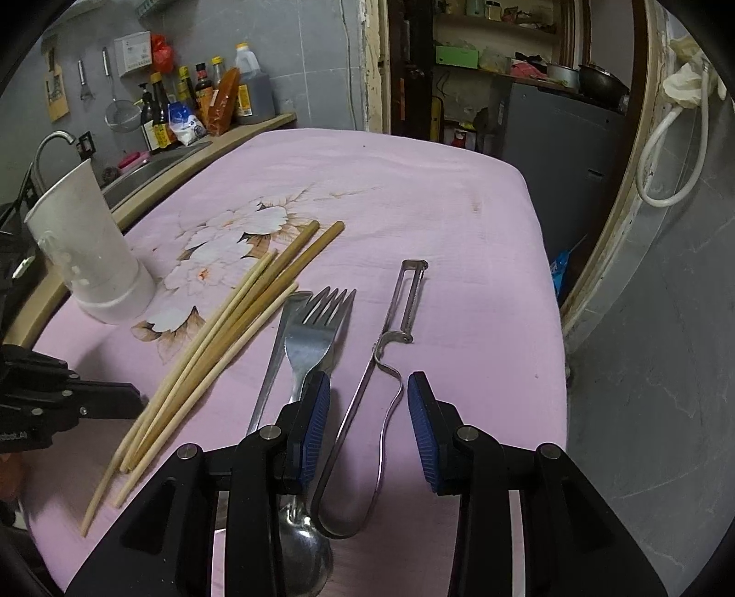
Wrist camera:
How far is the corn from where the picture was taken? Not in the image.
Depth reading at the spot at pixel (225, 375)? Approximately 14.7 cm.
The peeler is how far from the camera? Approximately 16.2 cm.
